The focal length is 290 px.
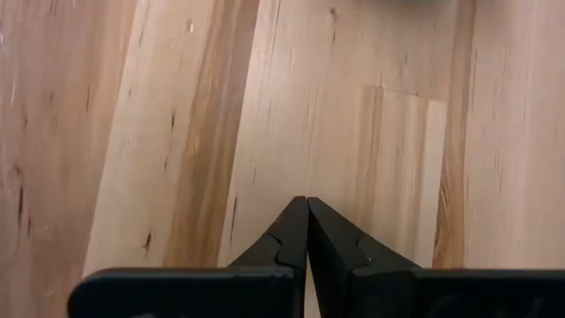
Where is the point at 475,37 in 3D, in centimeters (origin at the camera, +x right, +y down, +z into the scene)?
(8.7, -5.7, 12.9)

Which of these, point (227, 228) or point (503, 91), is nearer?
point (227, 228)

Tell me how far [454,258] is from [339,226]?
0.076 metres

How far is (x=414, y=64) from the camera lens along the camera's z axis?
0.402 feet

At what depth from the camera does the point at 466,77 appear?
5.00 inches

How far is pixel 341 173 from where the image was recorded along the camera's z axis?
0.375ft

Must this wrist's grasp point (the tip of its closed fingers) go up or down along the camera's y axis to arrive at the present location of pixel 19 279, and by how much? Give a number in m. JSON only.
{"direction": "down", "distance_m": 0.020}

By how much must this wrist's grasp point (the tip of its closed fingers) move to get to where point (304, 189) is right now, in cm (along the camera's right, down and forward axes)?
(-0.2, -0.8, 0.2)

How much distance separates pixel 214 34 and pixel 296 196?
6.9 centimetres

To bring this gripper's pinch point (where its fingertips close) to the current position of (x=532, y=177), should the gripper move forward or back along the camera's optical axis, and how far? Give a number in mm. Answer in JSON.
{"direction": "forward", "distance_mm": 21}

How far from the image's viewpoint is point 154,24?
0.342 ft

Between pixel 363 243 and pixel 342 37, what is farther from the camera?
pixel 342 37

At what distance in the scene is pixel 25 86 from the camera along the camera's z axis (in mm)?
96

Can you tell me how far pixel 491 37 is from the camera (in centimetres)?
13.0

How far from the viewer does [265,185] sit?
0.357ft

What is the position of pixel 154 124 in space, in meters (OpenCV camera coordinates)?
(-0.047, -0.014, 0.103)

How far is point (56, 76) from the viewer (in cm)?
9.8

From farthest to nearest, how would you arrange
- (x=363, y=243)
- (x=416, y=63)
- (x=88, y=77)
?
(x=416, y=63), (x=88, y=77), (x=363, y=243)

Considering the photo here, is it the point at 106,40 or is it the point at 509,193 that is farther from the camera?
the point at 509,193

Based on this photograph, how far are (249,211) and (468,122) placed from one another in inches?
4.06

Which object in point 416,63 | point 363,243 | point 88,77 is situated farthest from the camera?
point 416,63

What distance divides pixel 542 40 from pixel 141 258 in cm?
20.0

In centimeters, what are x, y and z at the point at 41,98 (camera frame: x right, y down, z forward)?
(-8.3, -2.2, 9.7)

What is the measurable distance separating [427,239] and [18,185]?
0.153 meters

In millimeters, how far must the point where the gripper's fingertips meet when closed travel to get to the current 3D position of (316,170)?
16

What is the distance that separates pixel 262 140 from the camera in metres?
0.109

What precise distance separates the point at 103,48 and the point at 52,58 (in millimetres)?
17
